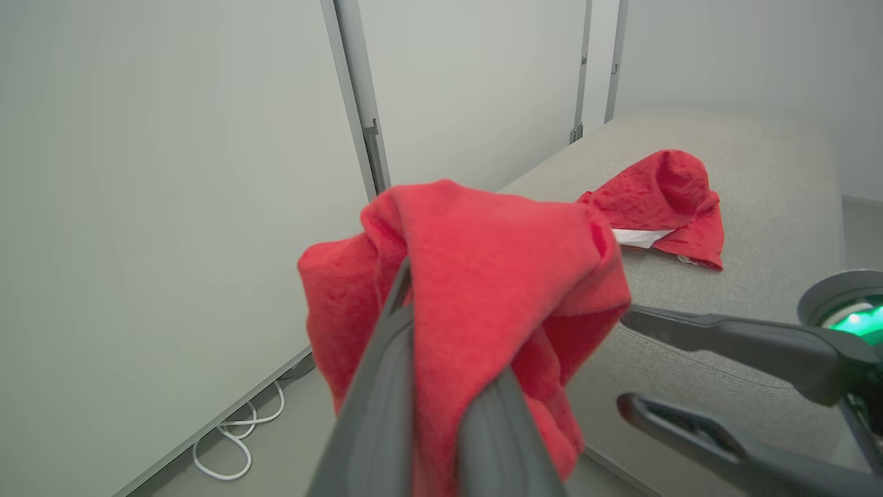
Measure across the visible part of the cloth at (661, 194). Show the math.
True size ≈ 12.1 cm
Endpoints: (647, 244), (674, 149)
Size in pixels = √((674 − 647)² + (244 − 149)²) = 99 px
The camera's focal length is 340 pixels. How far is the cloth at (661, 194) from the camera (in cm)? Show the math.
Distance = focal length × true size / size in pixels = 340 × 12.1 / 99 = 41.6 cm
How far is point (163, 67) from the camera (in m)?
0.43
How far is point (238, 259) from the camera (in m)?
0.58
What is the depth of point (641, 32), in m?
1.12
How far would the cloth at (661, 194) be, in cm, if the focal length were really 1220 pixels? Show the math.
Distance = focal length × true size / size in pixels = 1220 × 12.1 / 99 = 149.1 cm
